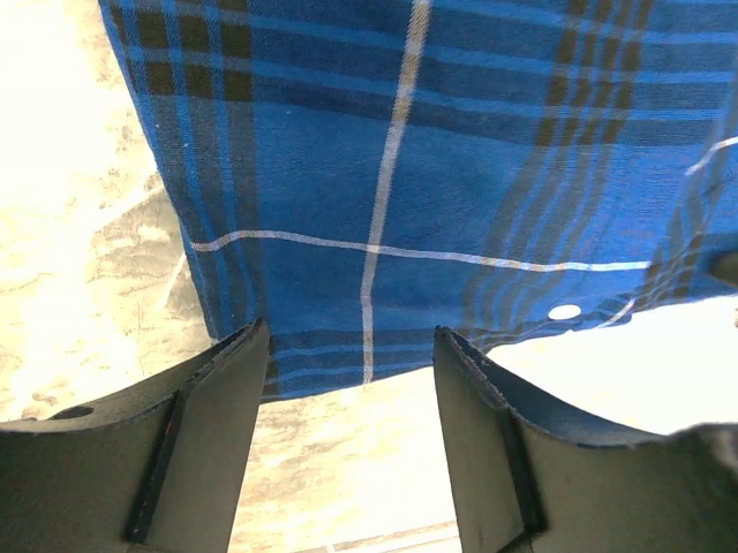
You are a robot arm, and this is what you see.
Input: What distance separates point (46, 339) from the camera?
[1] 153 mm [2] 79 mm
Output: 1
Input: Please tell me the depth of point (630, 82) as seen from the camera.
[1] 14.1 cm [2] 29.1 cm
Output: 1
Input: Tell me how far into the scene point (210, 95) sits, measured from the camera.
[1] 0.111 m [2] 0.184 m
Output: 1
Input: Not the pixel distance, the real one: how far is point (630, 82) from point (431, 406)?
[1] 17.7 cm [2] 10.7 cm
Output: 1
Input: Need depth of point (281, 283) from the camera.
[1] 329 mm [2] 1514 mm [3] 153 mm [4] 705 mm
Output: 3
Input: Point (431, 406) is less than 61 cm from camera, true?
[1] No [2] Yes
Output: 2
